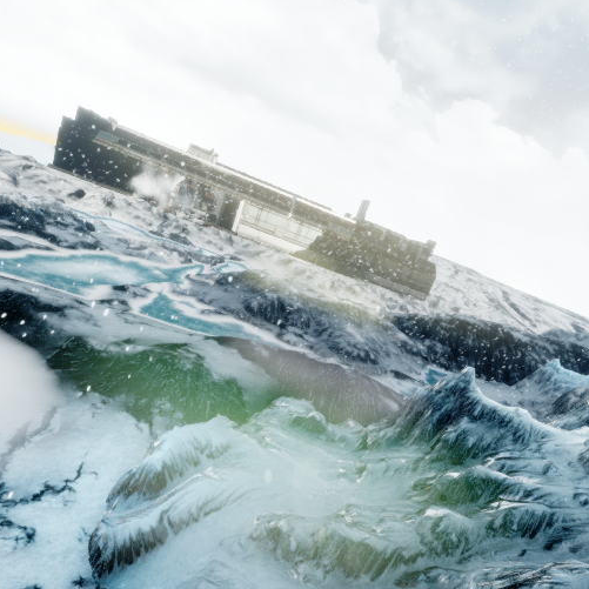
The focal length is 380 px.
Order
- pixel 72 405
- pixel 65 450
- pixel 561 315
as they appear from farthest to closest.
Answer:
pixel 561 315 > pixel 72 405 > pixel 65 450

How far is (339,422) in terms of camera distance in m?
9.53

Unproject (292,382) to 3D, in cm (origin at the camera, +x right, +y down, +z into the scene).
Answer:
(-4, 249, 1035)

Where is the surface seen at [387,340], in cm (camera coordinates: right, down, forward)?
(478, 240, 1882)

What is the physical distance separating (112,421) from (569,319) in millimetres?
69797

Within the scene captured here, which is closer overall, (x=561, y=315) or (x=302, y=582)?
(x=302, y=582)

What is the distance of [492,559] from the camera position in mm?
3826

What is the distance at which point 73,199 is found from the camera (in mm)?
25363

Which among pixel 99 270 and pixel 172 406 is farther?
pixel 99 270

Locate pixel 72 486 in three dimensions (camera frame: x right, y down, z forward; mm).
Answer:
(-3300, 2880, 5606)

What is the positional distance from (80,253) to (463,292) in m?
41.8

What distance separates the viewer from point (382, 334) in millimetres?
19103

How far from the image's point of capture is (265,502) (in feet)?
18.0

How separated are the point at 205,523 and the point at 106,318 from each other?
744 centimetres

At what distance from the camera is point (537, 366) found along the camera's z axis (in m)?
21.9

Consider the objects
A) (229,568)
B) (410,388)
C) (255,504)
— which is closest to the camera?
(229,568)

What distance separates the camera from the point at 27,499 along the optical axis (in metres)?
5.18

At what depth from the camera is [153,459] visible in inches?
228

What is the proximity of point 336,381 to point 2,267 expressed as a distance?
11.6 metres

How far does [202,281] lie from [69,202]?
12391 mm

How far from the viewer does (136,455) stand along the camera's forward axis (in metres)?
6.62

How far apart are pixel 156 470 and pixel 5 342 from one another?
18.2 ft
